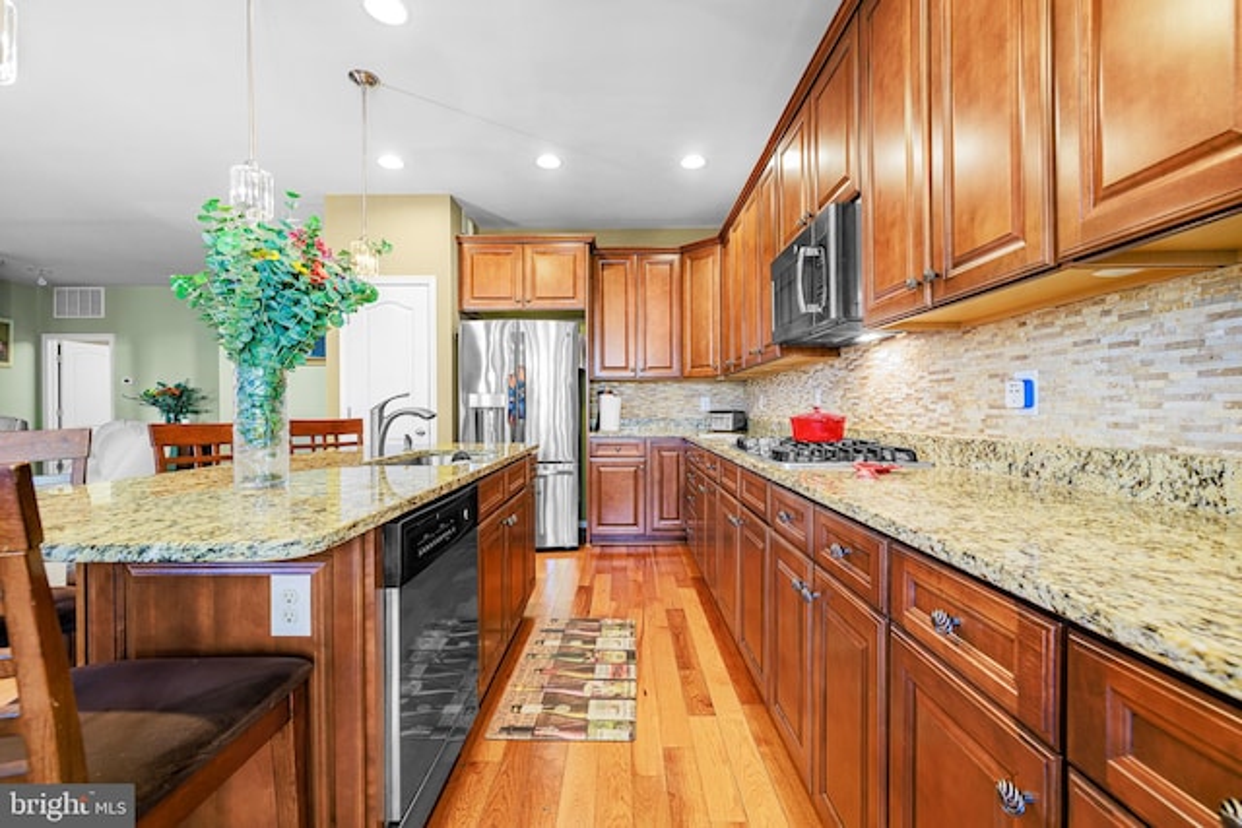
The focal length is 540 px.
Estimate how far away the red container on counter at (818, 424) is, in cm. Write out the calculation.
Endpoints: (789, 424), (846, 424)
Physical span ≈ 23.8 cm
Span in pixels = 846 − 789 = 57 px
Depth = focal length × physical span ÷ span in pixels = 540 × 23.8 ÷ 57 = 225.5 cm
